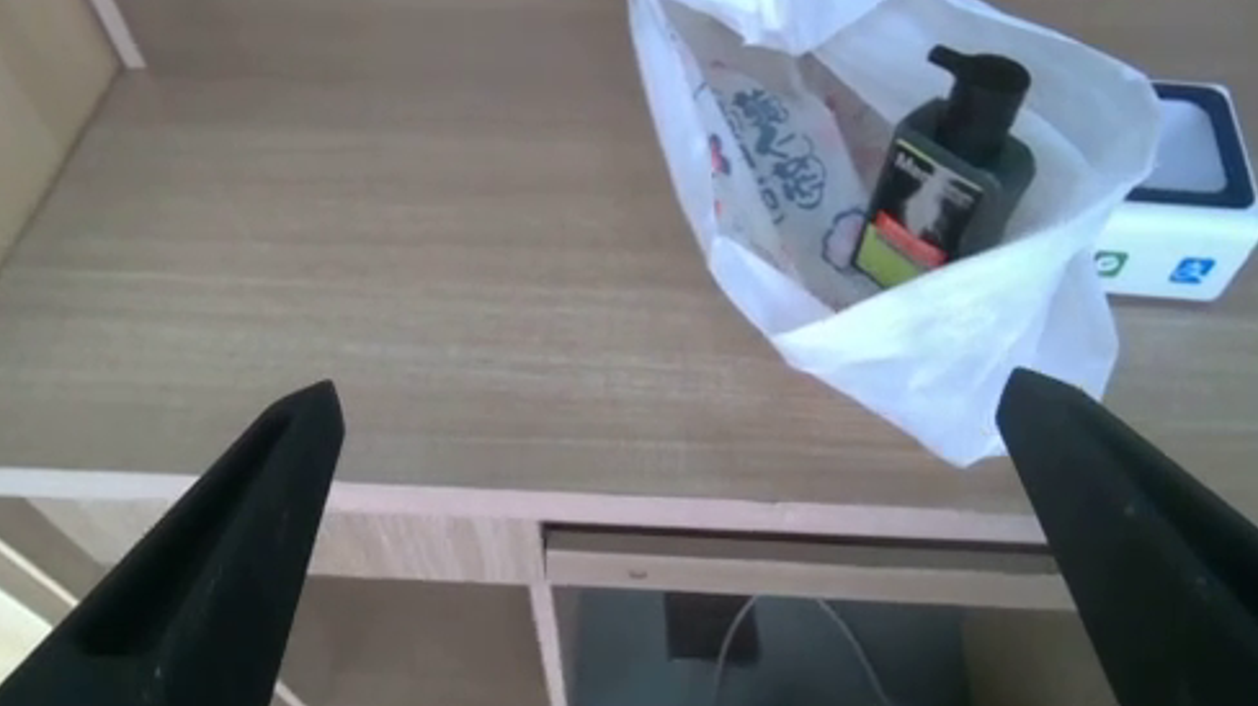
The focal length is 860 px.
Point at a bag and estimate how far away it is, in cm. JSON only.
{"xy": [779, 42], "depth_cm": 51.0}
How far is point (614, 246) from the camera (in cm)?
48.1
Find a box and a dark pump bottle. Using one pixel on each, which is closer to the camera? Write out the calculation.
Box: at (1181, 240), depth ≈ 42.6 cm
Dark pump bottle: at (957, 176), depth ≈ 38.3 cm
Compare the depths: 38.3 < 42.6
Answer: dark pump bottle
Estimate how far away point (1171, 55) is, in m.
0.58
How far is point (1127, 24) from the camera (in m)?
0.60
